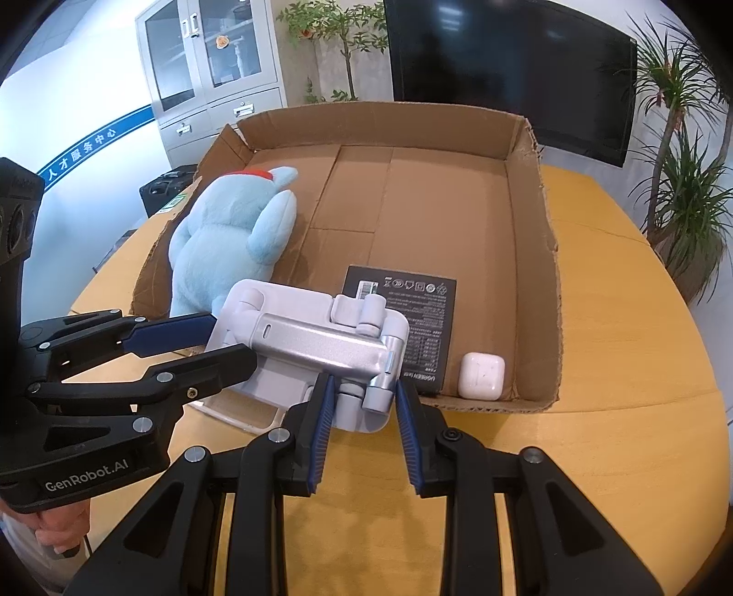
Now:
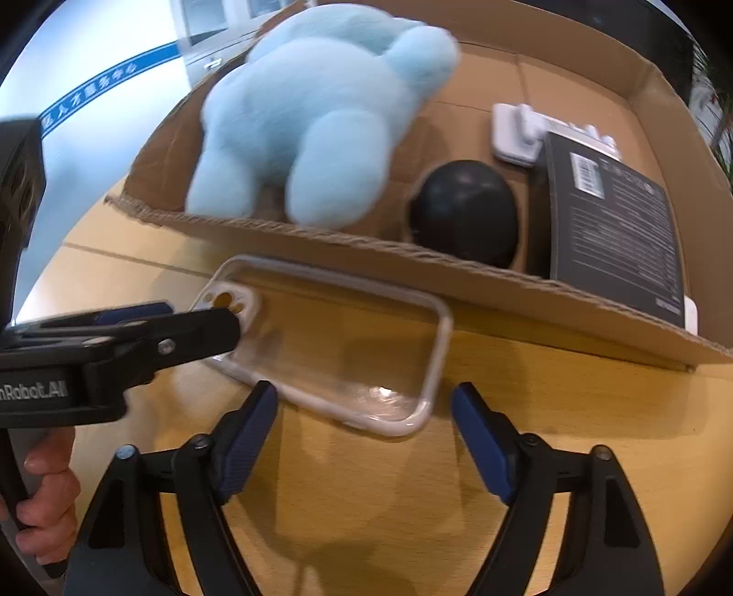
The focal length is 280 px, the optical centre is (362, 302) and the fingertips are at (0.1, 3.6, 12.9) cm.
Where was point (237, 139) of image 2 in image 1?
[187, 297]
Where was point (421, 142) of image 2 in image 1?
[292, 269]
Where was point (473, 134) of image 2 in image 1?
[326, 257]
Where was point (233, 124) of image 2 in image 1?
[183, 290]
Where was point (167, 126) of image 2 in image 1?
[149, 264]
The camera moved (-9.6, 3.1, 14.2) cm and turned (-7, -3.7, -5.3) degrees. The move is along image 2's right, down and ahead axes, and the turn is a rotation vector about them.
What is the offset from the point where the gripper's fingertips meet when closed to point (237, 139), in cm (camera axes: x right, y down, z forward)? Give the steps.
In image 1: (187, 297)
Lens distortion: too large to triangulate
Depth by eye ~ 11.4 cm
Right of the camera ~ -6.3 cm
Down from the camera ~ -8.2 cm
From the fingertips = (right, down, depth) - fingertips = (-6.3, -8.2, 11.4) - (0.1, 3.6, 12.9) = (-6.4, -11.8, -1.5) cm
Is that point where the fingertips would close? no
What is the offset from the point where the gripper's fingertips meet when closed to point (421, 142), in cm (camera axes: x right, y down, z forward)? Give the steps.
In image 1: (292, 269)
Lens distortion: too large to triangulate
Depth by eye ~ 17.2 cm
Right of the camera ~ 4.1 cm
Down from the camera ~ -11.3 cm
From the fingertips = (right, down, depth) - fingertips = (4.1, -11.3, 17.2) - (0.1, 3.6, 12.9) = (4.0, -14.9, 4.3) cm
Is that point where the fingertips would close? no
